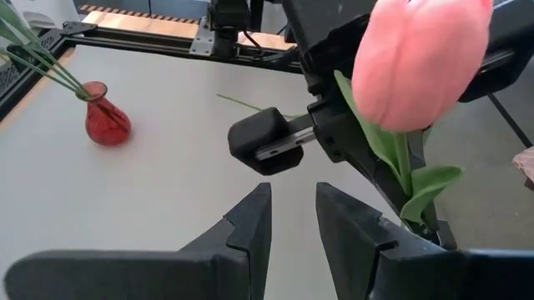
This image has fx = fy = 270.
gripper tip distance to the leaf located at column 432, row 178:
0.084 meters.
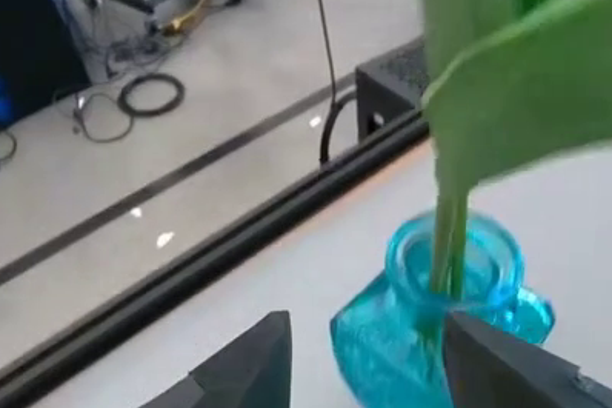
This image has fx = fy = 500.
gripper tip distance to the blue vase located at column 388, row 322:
0.088 meters.
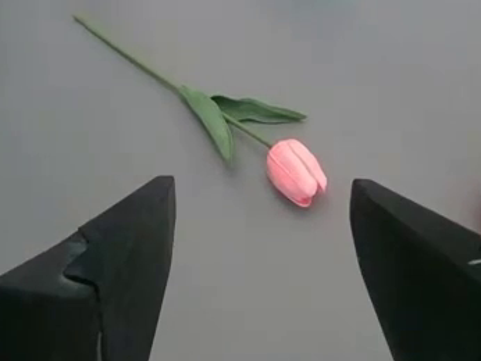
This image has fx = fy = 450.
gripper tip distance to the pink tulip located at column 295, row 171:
0.191 meters.
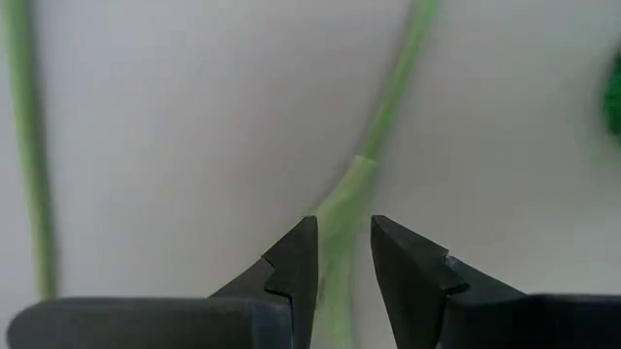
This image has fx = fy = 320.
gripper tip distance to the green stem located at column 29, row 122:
0.109 meters.
